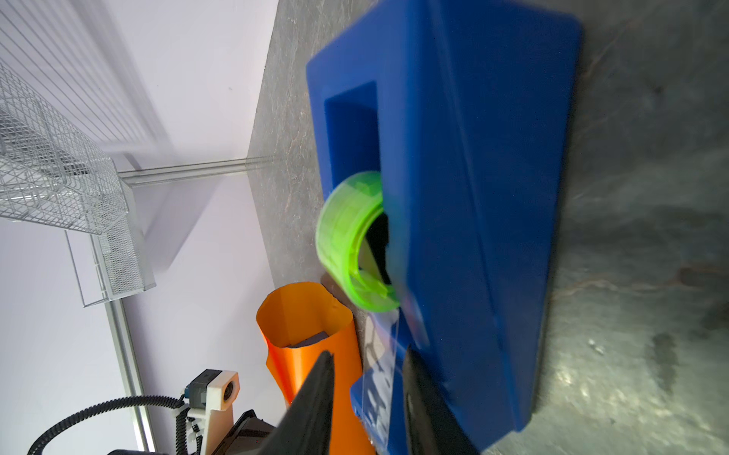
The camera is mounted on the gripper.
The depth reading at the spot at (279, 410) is 81 cm.
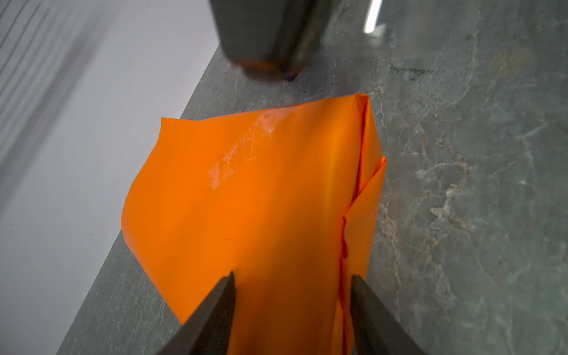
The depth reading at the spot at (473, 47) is 15 cm.
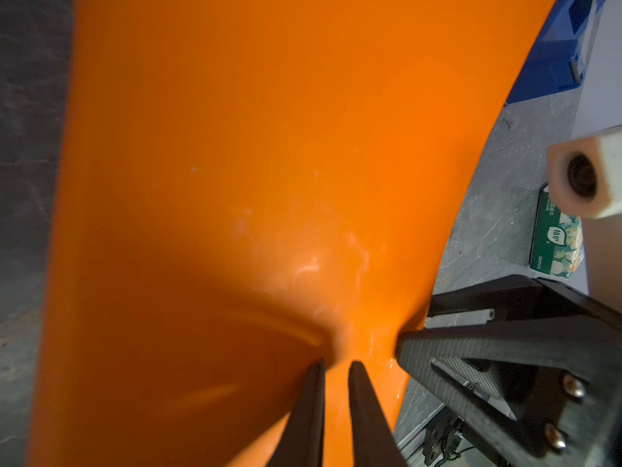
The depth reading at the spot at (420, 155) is 9 cm.
